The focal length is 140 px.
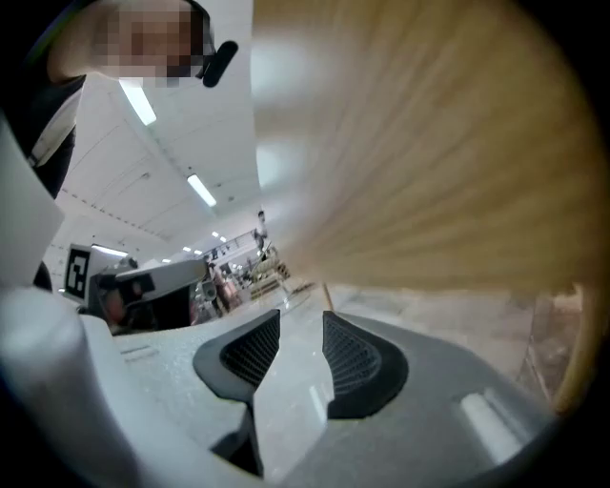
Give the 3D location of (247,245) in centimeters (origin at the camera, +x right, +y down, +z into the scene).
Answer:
(-199.9, 17.6, 497.9)

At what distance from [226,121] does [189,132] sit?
61.7 centimetres

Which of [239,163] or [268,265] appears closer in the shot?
[268,265]

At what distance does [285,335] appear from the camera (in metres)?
0.754

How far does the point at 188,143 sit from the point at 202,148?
277 mm

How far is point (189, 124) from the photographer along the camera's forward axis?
1.448 metres

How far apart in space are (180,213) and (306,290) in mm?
3703

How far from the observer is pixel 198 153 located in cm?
201.1

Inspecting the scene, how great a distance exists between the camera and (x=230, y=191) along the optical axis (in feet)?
11.289

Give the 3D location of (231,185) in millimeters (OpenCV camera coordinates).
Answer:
(-1806, -1382, 3283)

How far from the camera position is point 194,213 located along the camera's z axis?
3338 millimetres

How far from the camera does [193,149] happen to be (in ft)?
6.087

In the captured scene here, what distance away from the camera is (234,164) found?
9.030ft

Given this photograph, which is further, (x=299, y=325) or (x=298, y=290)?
(x=298, y=290)

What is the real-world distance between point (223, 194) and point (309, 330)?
383.1 centimetres

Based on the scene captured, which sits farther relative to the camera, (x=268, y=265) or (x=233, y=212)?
(x=233, y=212)

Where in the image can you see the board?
(429, 144)

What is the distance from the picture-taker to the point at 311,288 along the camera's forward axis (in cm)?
154.9
